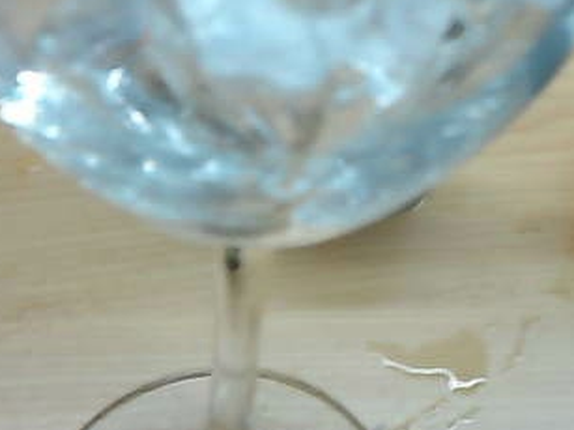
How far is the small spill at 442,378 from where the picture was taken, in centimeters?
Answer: Looks like 21.1 cm.
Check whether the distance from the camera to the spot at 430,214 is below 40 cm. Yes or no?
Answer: yes
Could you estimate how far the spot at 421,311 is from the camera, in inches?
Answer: It's 8.9 in away.
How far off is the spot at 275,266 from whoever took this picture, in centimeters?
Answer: 23.4 cm, roughly.
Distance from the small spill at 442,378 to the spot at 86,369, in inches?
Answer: Just about 3.3 in.
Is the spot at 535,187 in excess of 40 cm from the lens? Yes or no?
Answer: no
